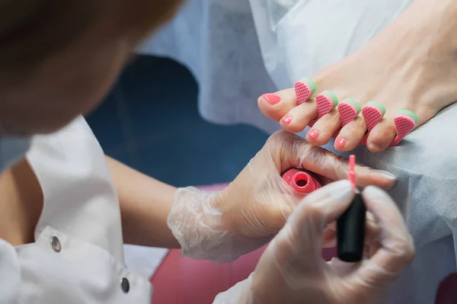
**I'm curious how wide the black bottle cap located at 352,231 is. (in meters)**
Approximately 0.015m.

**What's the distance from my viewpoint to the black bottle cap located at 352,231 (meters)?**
It's about 0.382m away.

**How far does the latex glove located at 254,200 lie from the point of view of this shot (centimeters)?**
I'd estimate 48.2cm.

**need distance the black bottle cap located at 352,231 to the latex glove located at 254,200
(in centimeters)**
Roughly 11.2cm.

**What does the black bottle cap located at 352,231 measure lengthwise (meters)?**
close to 0.038m

